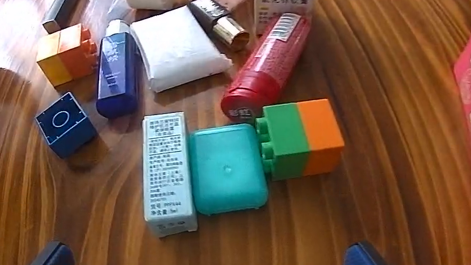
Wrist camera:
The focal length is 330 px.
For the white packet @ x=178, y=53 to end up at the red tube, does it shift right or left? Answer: right
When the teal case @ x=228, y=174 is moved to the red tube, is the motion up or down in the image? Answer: up
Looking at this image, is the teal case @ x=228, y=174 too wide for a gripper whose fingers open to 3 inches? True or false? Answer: false
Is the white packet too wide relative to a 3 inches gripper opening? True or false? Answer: false
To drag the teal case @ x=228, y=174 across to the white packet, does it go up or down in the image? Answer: up
